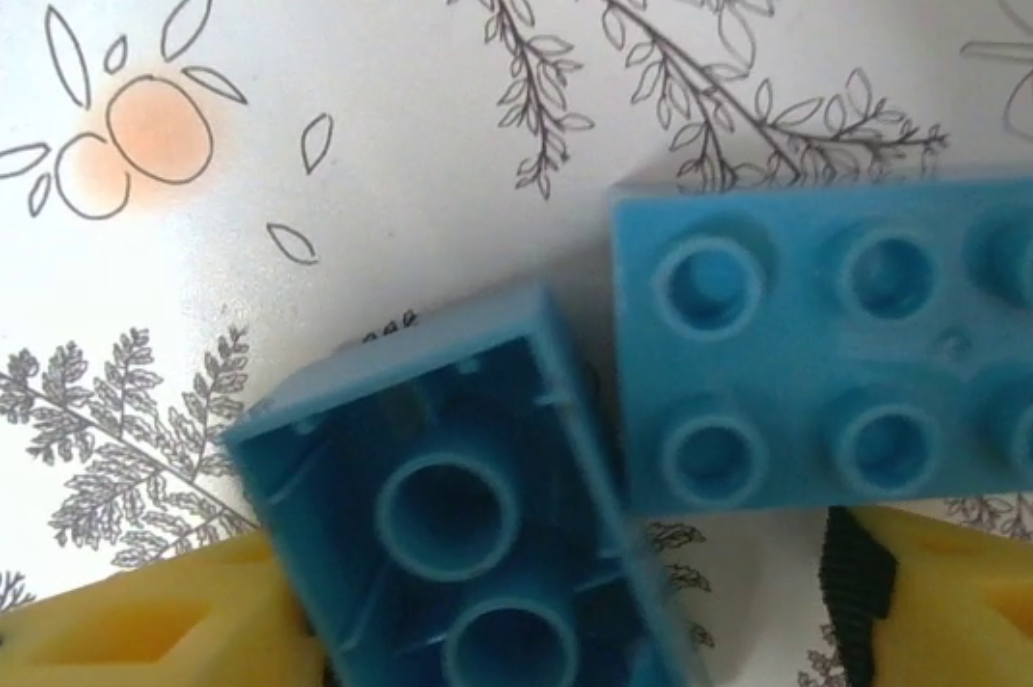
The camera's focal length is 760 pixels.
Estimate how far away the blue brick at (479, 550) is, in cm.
7.1
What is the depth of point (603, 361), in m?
0.091
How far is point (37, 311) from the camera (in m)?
0.090
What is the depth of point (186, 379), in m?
0.091
